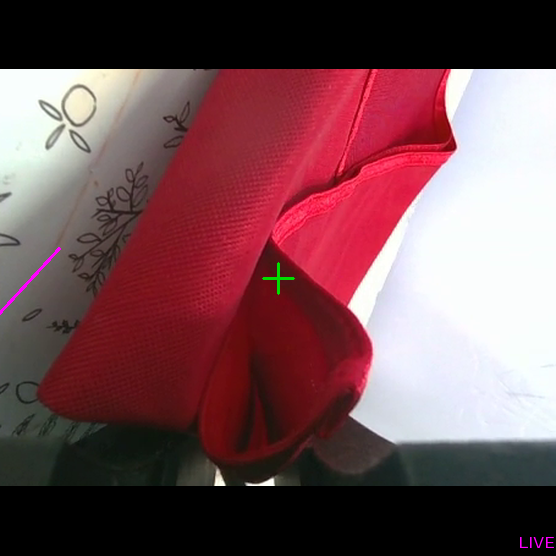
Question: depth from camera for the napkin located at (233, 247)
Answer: Approx. 8.2 cm.

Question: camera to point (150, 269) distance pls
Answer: Approx. 7.7 cm.

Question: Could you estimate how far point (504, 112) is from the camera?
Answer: Approx. 47.1 cm.

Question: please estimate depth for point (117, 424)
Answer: Approx. 7.8 cm.

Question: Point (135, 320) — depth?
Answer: Approx. 7.5 cm.

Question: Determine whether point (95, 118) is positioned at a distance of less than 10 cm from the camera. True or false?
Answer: True.

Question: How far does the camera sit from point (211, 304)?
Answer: Approx. 8.0 cm.

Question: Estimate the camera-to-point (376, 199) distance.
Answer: Approx. 23.9 cm.

